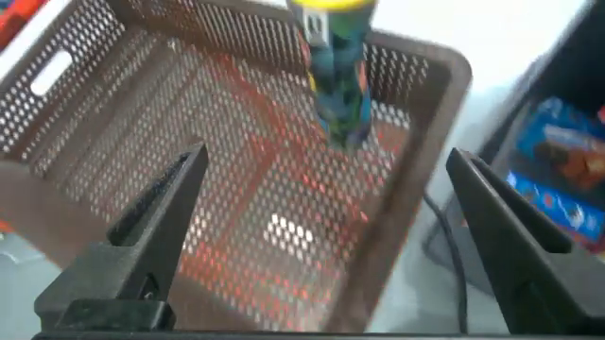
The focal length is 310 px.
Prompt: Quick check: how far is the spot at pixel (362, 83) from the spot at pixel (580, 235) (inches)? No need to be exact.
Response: ~17 inches

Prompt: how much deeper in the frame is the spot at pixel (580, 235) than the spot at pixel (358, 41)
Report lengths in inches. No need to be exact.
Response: ~10 inches

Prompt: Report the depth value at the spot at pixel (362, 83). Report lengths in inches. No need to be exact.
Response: ~10 inches

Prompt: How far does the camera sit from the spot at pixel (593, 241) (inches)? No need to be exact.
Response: ~17 inches

